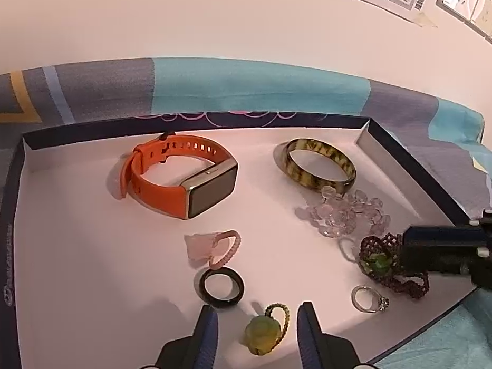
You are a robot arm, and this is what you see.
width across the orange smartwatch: 6.6 cm
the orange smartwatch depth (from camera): 17.0 cm
